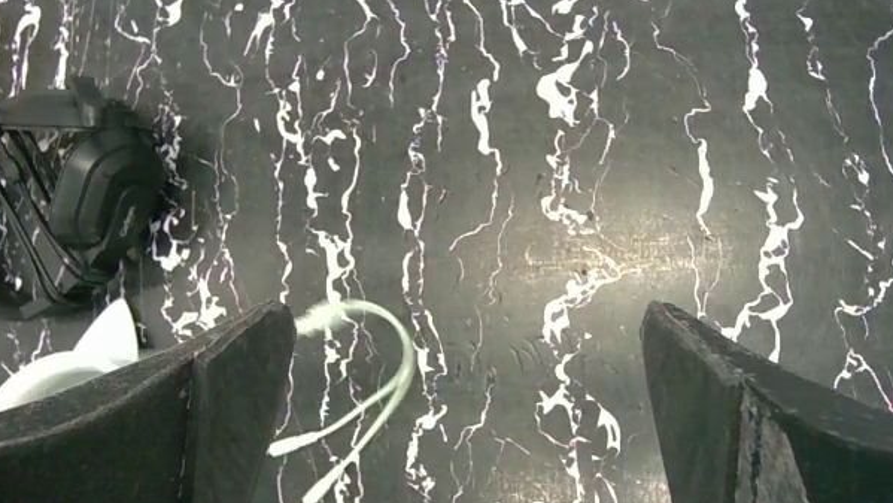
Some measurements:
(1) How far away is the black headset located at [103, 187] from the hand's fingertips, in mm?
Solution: 371 mm
